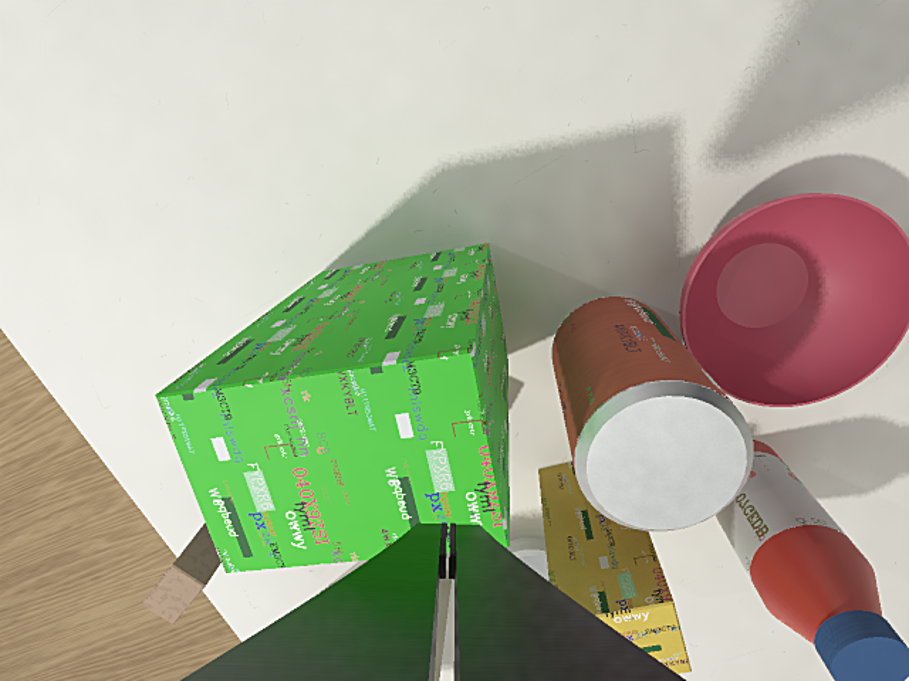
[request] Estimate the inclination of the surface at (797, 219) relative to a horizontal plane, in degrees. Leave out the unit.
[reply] 44
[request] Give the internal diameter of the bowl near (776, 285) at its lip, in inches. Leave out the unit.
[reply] 4
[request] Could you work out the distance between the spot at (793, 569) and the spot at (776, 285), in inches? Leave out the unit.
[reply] 6
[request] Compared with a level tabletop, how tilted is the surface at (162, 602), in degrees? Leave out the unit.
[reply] 0
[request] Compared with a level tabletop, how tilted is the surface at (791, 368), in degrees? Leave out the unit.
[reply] 52
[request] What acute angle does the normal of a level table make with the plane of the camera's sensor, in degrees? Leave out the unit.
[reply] 69
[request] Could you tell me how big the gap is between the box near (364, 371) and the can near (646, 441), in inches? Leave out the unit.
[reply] 1
